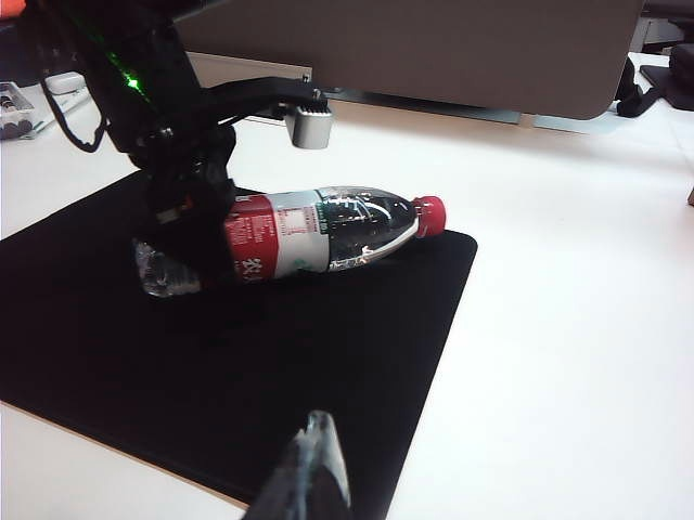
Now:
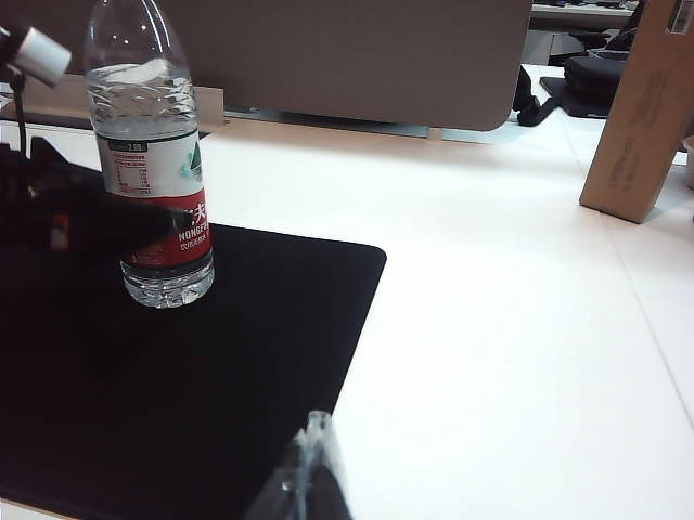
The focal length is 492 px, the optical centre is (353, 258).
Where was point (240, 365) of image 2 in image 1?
[333, 341]
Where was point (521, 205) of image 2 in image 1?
[621, 200]
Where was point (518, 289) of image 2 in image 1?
[620, 290]
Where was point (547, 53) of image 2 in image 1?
[641, 41]
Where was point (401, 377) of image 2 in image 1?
[495, 369]
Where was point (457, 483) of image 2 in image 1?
[555, 483]
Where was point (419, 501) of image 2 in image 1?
[515, 495]
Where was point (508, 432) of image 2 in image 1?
[609, 437]
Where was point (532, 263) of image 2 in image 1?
[635, 263]
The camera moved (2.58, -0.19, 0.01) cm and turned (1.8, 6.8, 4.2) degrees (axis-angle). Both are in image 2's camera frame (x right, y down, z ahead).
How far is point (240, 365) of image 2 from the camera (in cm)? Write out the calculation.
Same point in image 1: (333, 341)
Lens distortion: small
With the camera's turn undone = (333, 341) rotated by (-1.8, -6.8, -4.2) degrees = (281, 361)
Parallax in x = 281 - 240 = 41 px
Pixels from centre = 281 - 353 = -72 px
Depth = (focal length × move right - pixels from centre × move ahead) / parallax = (492 × 2.58 - (-72) × 0.01) / 41 = (1269.36 - (-0.72)) / 41 = 1270.08 / 41 = 31.0 cm
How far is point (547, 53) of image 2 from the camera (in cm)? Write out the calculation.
Same point in image 1: (641, 41)
Lens distortion: small
With the camera's turn undone = (641, 41) rotated by (-1.8, -6.8, -4.2) degrees = (550, 54)
Parallax in x = 550 - 547 = 3 px, too small to triangulate
Depth by eye ≈ 341.1 cm
